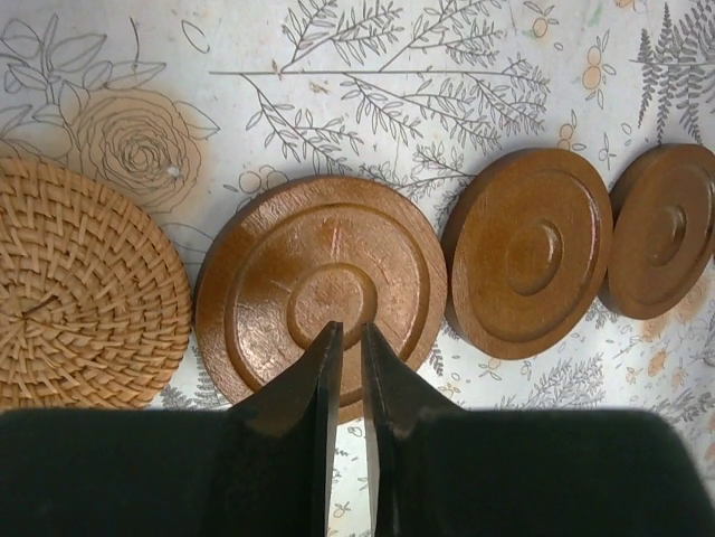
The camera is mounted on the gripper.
**how far between the surface at (541, 324) and the surface at (312, 364)
No need to be exact. Tell me briefly.**
Roughly 17 cm in a straight line.

**Quick check: how far is the surface at (393, 47) from the surface at (526, 92)? No need to be exact. Answer in a sentence.**
It's about 7 cm.

**Please tell me the depth of the surface at (622, 276) as seen from the camera. No need to be exact. Tell me briefly.**
Roughly 26 cm.

**For the surface at (541, 324) and the surface at (393, 47), which is farther from the camera? Answer in a sentence.**
It's the surface at (541, 324).

**distance from camera to the surface at (596, 50)? No need to be exact. Answer in a sentence.**
The surface at (596, 50) sits about 21 cm away.

